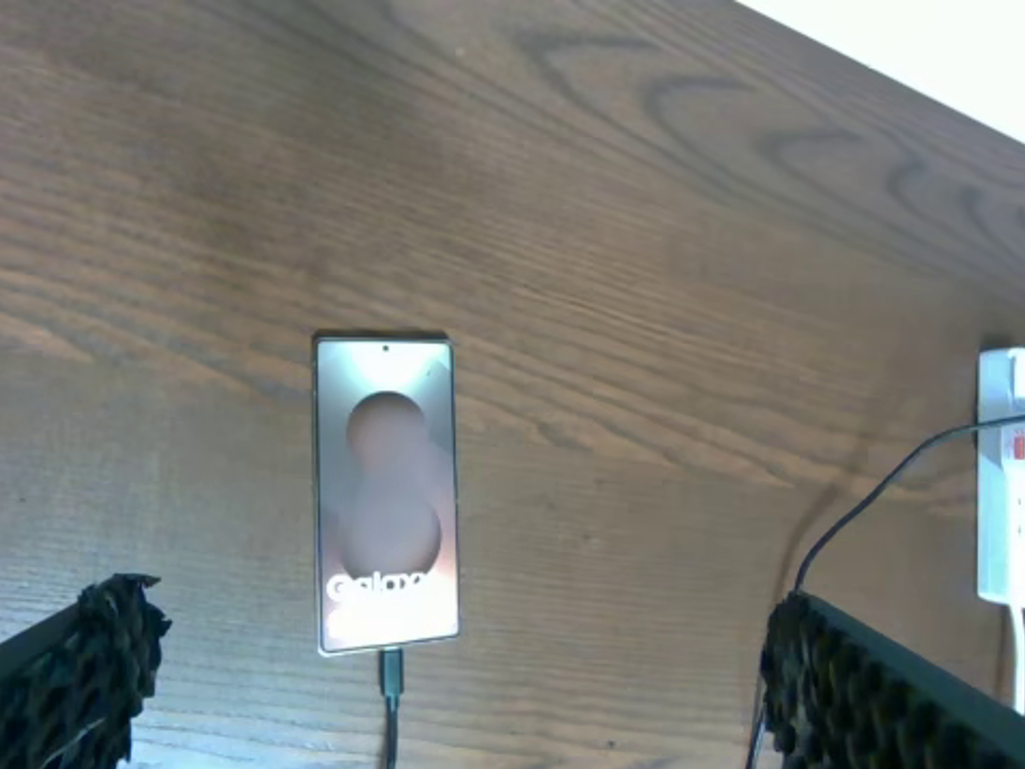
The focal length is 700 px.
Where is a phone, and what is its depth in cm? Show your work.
Location: (381, 372)
Endpoints: (383, 334), (389, 646)
Span in pixels = sqrt((389 - 383)**2 + (646 - 334)**2) = 312 px
Actual span ~ 16.5 cm
Depth = focal length * actual span / span in pixels = 700 * 16.5 / 312 = 37.0 cm
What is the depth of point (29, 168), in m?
0.33
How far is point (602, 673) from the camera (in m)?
0.42
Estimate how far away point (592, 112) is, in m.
0.46
